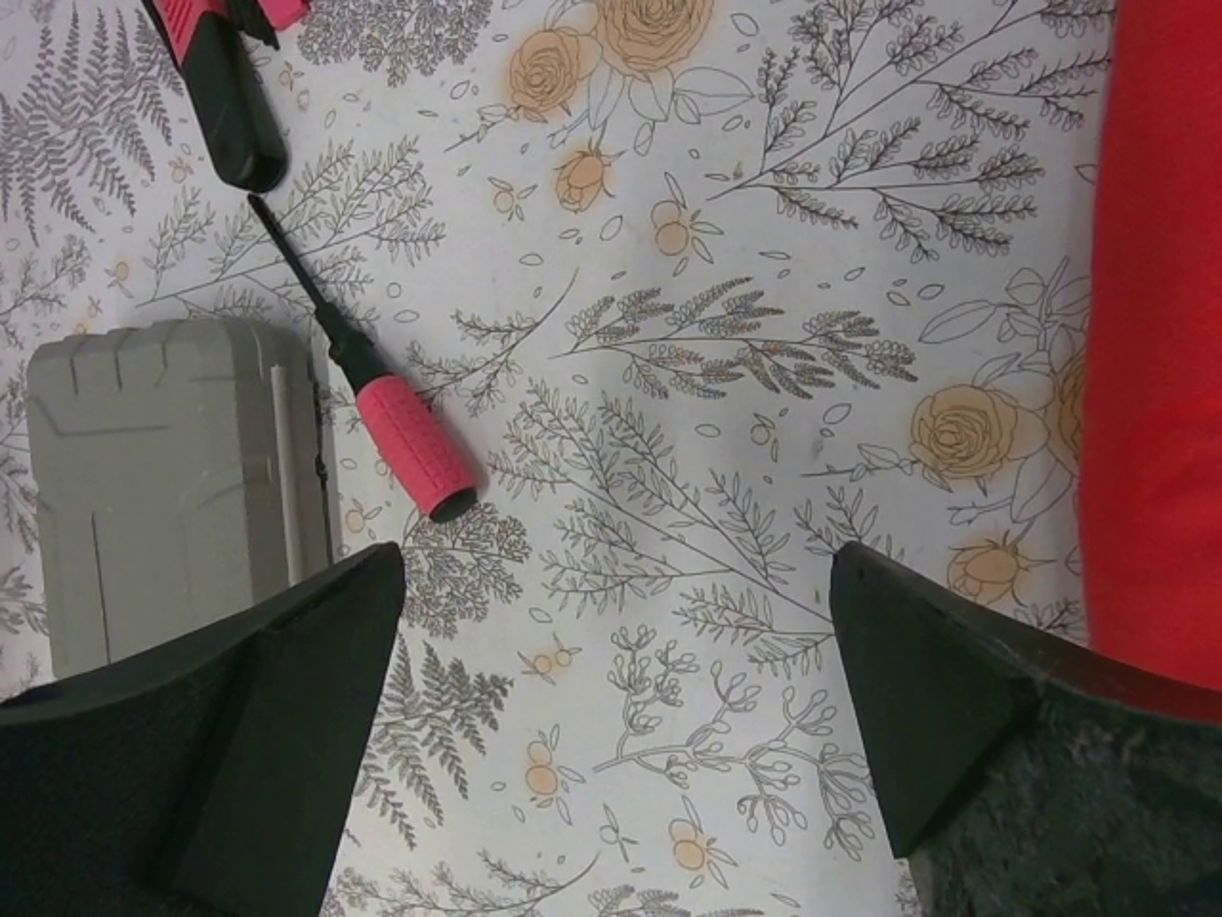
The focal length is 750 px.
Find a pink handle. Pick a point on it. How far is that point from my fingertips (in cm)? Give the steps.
Where the fingertips would meet: at (614, 560), depth ≈ 14.9 cm
Pink handle: at (413, 444), depth ≈ 25.5 cm
Ahead = object depth − fingertip depth = 25.5 − 14.9 = 10.6 cm
Right of the fingertips ≈ -6.9 cm
Down from the fingertips ≈ -2.6 cm
Total distance = √(ahead² + right² + down²) = √(10.6² + (-6.9)² + (-2.6)²) = 12.9 cm
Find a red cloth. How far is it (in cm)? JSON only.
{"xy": [1152, 440], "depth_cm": 17.4}
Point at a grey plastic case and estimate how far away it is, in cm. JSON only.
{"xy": [172, 428], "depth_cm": 26.4}
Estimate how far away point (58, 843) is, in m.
0.060
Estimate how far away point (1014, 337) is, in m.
0.200
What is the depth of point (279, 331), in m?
0.280
